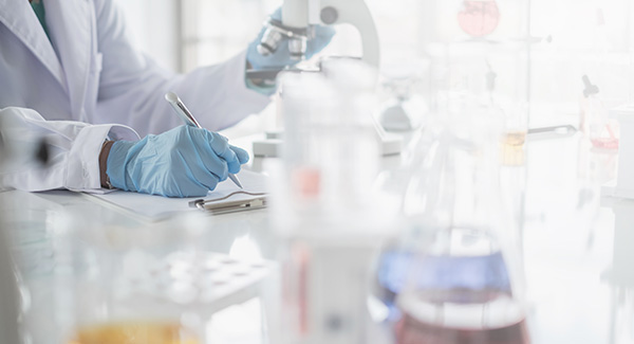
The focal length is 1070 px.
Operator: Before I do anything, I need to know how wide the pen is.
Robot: Around 0.01 m across.
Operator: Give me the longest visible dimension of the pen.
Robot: Maybe 0.14 m.
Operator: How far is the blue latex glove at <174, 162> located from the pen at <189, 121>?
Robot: About 0.06 m apart.
